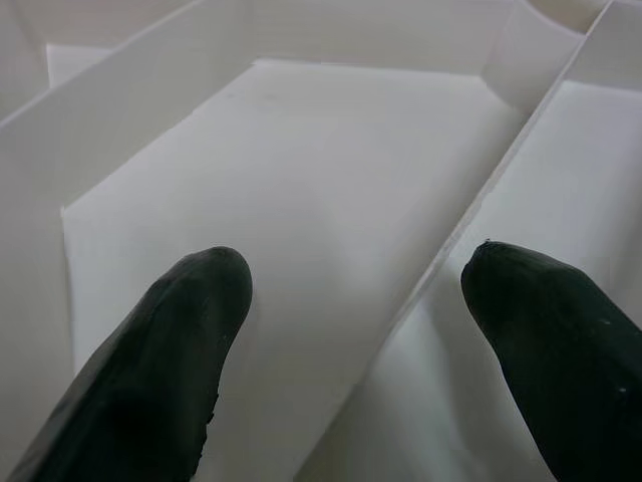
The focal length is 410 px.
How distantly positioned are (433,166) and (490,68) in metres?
0.07

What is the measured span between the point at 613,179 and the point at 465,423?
116 mm

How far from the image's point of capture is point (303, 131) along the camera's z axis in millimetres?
185

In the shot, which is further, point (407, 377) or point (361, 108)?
point (361, 108)

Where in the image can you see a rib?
(444, 248)

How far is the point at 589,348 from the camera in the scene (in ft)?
0.20

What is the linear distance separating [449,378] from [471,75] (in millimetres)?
161

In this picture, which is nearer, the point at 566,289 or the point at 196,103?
the point at 566,289

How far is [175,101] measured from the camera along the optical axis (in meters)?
0.19

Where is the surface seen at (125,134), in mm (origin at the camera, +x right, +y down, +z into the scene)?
(-84, -45, 170)

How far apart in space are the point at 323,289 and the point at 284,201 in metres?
0.04

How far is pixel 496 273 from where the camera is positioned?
0.09 metres

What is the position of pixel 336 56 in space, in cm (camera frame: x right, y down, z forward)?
(0.7, -9.9, 21.6)

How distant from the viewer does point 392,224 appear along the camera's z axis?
0.14m

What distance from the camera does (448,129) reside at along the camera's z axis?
0.18 m

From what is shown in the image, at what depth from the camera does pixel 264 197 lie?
0.513 ft

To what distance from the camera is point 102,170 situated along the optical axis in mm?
163

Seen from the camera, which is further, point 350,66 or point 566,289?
point 350,66
